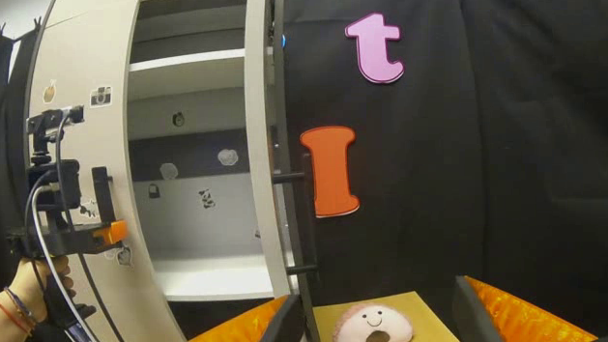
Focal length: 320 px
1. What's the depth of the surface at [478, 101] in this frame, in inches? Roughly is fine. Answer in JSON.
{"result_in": 36}
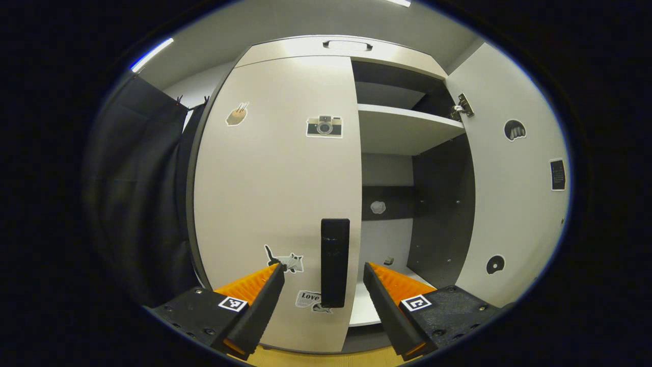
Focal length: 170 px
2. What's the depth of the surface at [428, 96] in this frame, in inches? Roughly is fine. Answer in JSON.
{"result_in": 13}
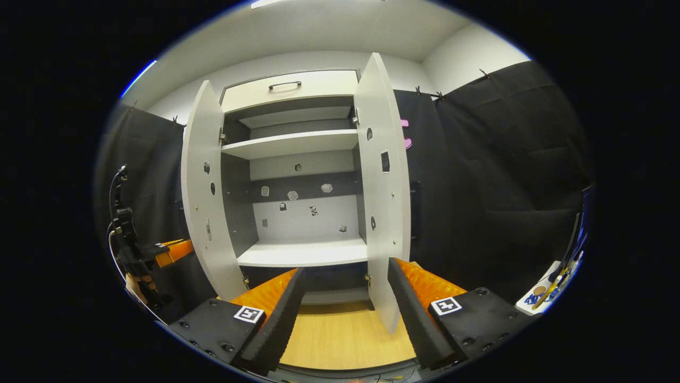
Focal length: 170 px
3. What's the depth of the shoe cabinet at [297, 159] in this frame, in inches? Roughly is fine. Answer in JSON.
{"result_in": 30}
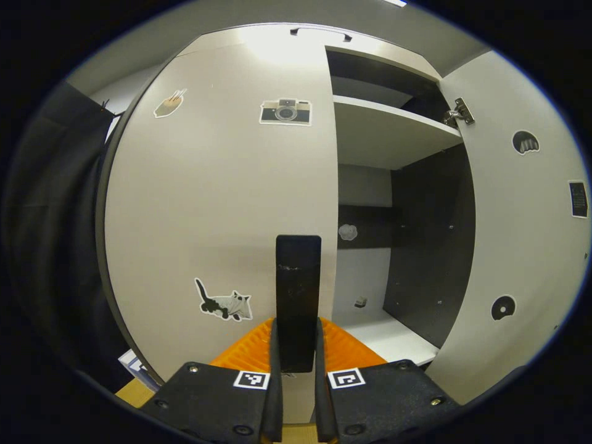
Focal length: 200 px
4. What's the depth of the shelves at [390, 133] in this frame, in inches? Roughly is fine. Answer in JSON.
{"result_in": 11}
